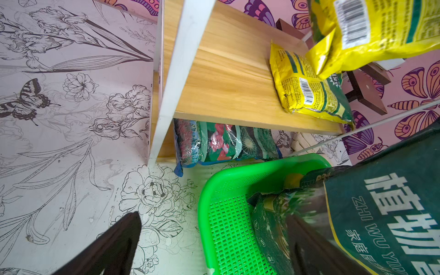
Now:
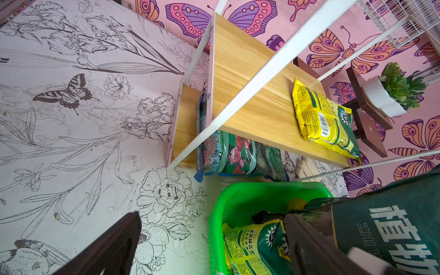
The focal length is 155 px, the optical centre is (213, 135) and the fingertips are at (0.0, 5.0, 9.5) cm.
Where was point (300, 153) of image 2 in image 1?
[282, 128]
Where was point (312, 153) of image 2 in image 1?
[297, 126]
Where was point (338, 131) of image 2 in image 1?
[325, 96]
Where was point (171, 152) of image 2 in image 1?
[149, 148]
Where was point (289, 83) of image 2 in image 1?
[266, 49]
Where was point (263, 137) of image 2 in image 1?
[233, 117]
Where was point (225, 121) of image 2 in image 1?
[175, 107]
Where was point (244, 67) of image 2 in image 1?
[206, 38]
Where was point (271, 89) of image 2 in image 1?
[244, 60]
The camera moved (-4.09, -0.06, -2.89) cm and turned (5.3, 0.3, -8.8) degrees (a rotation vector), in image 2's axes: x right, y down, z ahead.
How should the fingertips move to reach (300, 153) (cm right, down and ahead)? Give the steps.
Match in image 1: (282, 128)
Lens distortion: small
Corrected for the turn = (282, 128) rotated by (-5.3, -0.3, 8.8) degrees = (280, 153)
Disparity in x = 280 - 300 = -20 px
Pixels from centre = 280 - 213 = 67 px
Depth = (focal length · move right - pixels from centre · move ahead) / disparity = (155 · (-4.09) - 67 · (-2.89)) / (-20) = (-633.95 - (-193.63)) / (-20) = -440.32 / (-20) = 22.0 cm
Right of the camera ≈ 12.5 cm
Down from the camera ≈ 2.4 cm
From the fingertips = (right, down, depth) - fingertips = (12.5, 2.4, 22.0) - (0.0, 5.0, 9.5) = (12.5, -2.6, 12.5) cm
Is that point where the fingertips would close? no
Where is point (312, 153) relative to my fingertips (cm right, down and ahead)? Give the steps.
Match in image 1: (297, 126)
Lens distortion: small
Corrected for the turn = (297, 126) rotated by (-5.3, -0.3, 8.8) degrees = (295, 153)
Disparity in x = 295 - 312 = -17 px
Pixels from centre = 295 - 213 = 82 px
Depth = (focal length · move right - pixels from centre · move ahead) / disparity = (155 · (-4.09) - 82 · (-2.89)) / (-17) = (-633.95 - (-236.98)) / (-17) = -396.97 / (-17) = 23.4 cm
Right of the camera ≈ 15.2 cm
Down from the camera ≈ 2.6 cm
From the fingertips = (right, down, depth) - fingertips = (15.2, 2.6, 23.4) - (0.0, 5.0, 9.5) = (15.2, -2.4, 13.9) cm
Is that point where the fingertips would close? no
